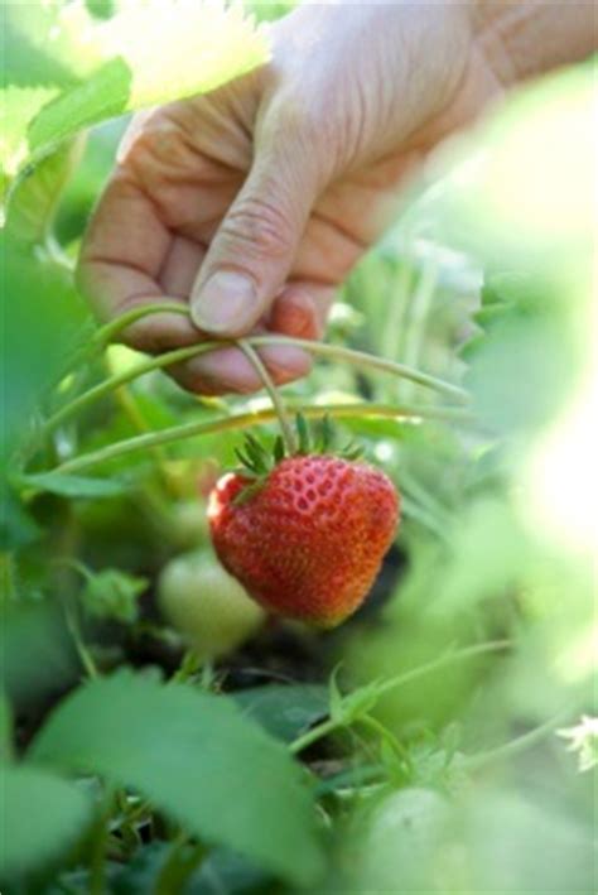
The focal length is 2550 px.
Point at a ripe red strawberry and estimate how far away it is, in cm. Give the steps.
Pixel: (307, 534)
Edges: (213, 539), (395, 527)
Span in the image = sqrt((395 - 213)^2 + (539 - 527)^2) = 182 px
True span: about 5.0 cm
Distance = focal length * true span / span in the image = 2550 * 5.0 / 182 = 70.1 cm
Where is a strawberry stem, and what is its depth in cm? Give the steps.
Pixel: (256, 420)
Edges: (56, 470), (468, 413)
Span in the image = sqrt((468 - 56)^2 + (470 - 413)^2) = 416 px
True span: about 11.7 cm
Distance = focal length * true span / span in the image = 2550 * 11.7 / 416 = 71.7 cm
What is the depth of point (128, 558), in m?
1.01
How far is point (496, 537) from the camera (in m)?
0.42
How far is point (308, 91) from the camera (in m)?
0.81
